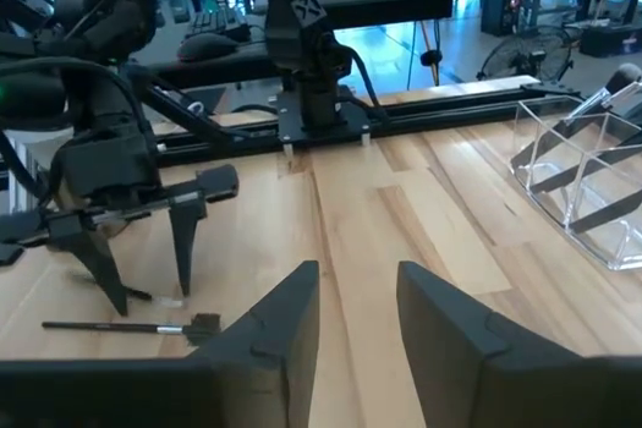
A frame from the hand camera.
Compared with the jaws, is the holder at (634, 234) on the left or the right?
right

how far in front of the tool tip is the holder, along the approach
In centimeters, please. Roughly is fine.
22 cm

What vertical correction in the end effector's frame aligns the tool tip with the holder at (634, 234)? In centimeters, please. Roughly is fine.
down by 8 cm

